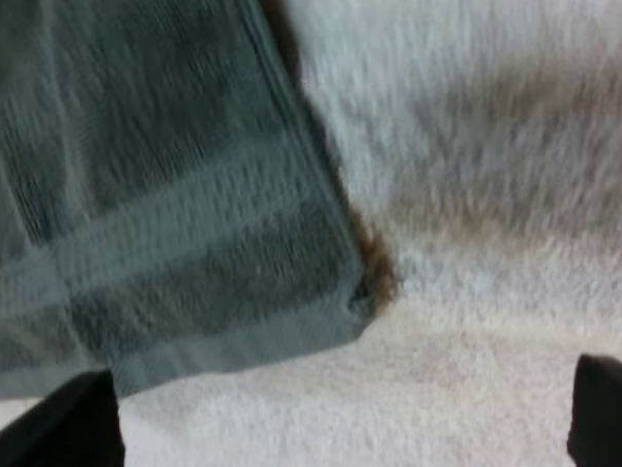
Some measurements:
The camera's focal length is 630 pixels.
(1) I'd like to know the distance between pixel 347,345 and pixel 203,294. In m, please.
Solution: 0.064 meters.
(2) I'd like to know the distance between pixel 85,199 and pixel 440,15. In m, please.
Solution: 0.166 meters.
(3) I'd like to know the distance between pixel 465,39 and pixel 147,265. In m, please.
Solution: 0.155 meters.
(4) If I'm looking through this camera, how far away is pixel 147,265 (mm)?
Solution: 259 millimeters.
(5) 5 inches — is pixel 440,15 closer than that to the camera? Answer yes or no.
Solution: No.
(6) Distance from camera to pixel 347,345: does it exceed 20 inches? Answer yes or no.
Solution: No.
